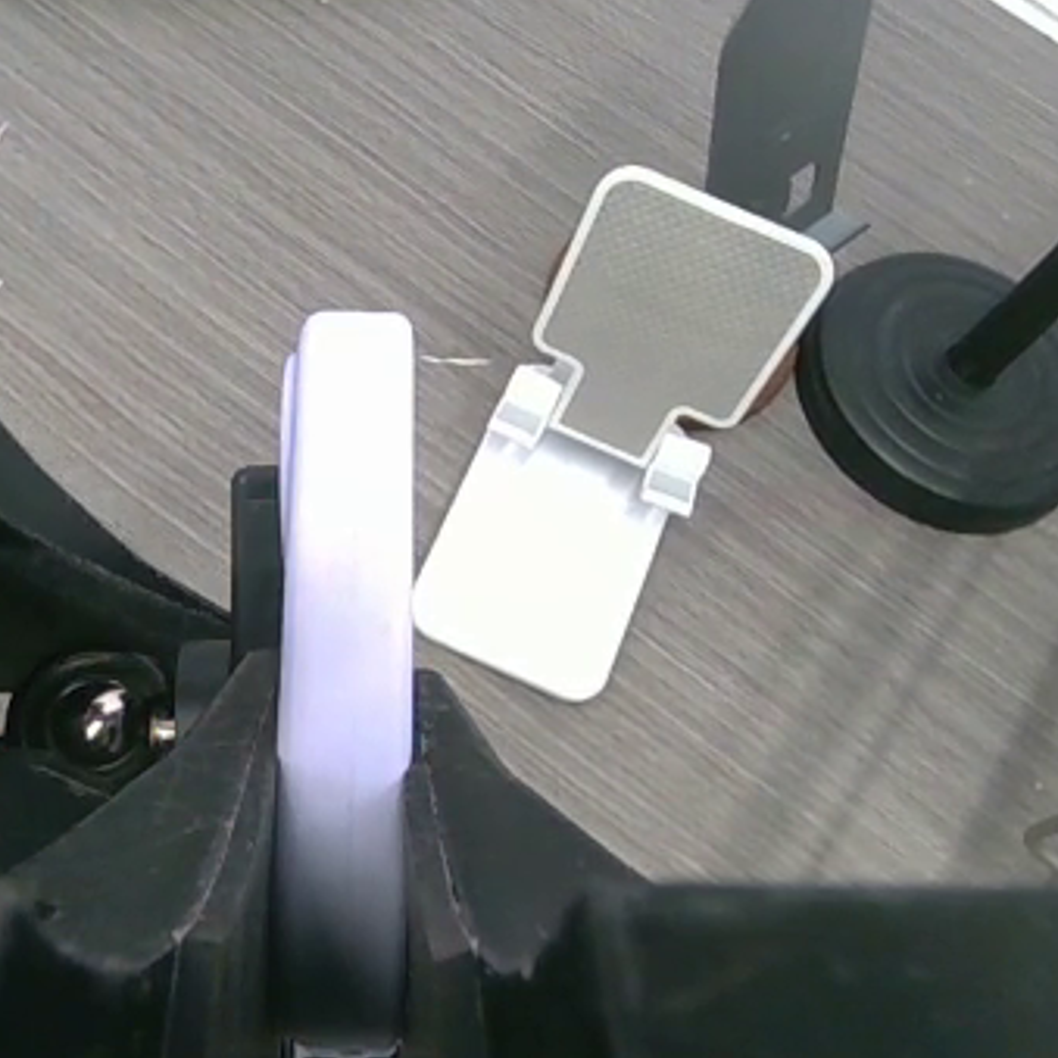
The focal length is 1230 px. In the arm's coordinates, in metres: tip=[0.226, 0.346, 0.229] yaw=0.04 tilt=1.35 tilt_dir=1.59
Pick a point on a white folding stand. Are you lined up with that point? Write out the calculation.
White folding stand: pixel (625, 429)
Going straight down, the gripper lands at: (340, 698)
Offset right in the image ≈ 0.099 m
Offset up in the image ≈ 0.152 m
Image right, in the arm's axes = (cos(yaw), sin(yaw)) = (cos(0.04), sin(0.04)) = (0.999, 0.040)
Image up, in the arm's axes = (-sin(yaw), cos(yaw)) = (-0.040, 0.999)
Move = offset right × image right + offset up × image up = 0.099 × (0.999, 0.040) + 0.152 × (-0.040, 0.999) = (0.093, 0.156) m
New position = tip + move = (0.226, 0.346) + (0.093, 0.156) = (0.319, 0.502) m
Length of the move = √(0.093² + 0.156²) = 0.182 m
Lined up (within 0.02 m)? 0.182 ≥ 0.02, so no
